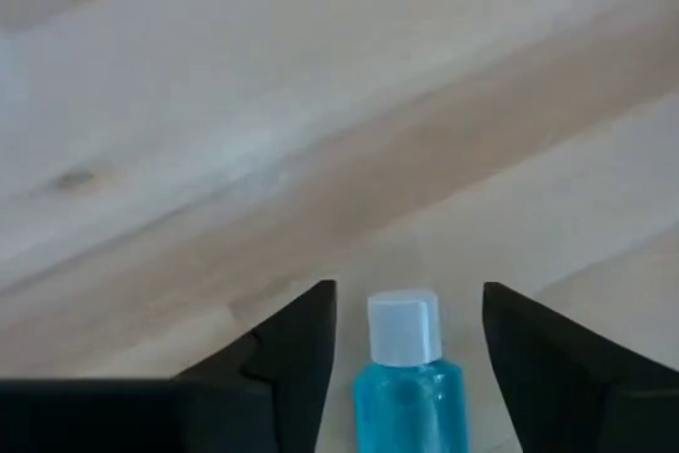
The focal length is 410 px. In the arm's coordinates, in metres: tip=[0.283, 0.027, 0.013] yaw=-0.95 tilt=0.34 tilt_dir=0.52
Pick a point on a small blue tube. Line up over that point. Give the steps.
Small blue tube: pixel (404, 385)
Spot straight below the gripper: (399, 280)
Gap right in the picture ≈ 0.000 m
Gap up in the picture ≈ -0.028 m
Picture right, in the arm's axes = (cos(yaw), sin(yaw)) = (cos(-0.95), sin(-0.95)) = (0.582, -0.813)
Picture up, in the arm's axes = (-sin(yaw), cos(yaw)) = (0.813, 0.582)
Move = gap right × picture right + gap up × picture up = 0.000 × (0.582, -0.813) + (-0.028) × (0.813, 0.582) = (-0.023, -0.016) m
Target = tip + move = (0.283, 0.027) + (-0.023, -0.016) = (0.260, 0.011) m
Length of the move = √((-0.023)² + (-0.016)²) = 0.028 m
Lined up to begin with (within 0.02 m)? 0.028 ≥ 0.02, so no
